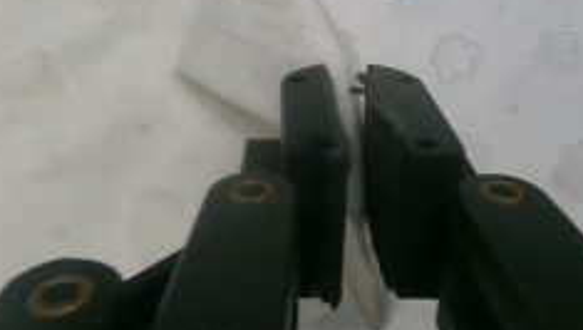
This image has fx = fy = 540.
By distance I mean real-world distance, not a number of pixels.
[request] Say how far the spot at 187,120 is from the spot at 68,244. Round it.
[reply] 4 centimeters
[request] Does the camera see the spot at 187,120 at a greater distance than the spot at 581,294? Reply YES or NO.
[reply] YES
[request] Camera distance of the spot at 395,110? Round it.
[reply] 10 centimeters
[request] Need the farther of the spot at 542,137 and the spot at 348,80 from the camera.
[reply] the spot at 542,137
[request] camera to the spot at 68,43 distance pls
Round it.
[reply] 13 centimeters
[request] Estimate how far from the lens the spot at 68,244 is. Round it.
[reply] 11 centimeters
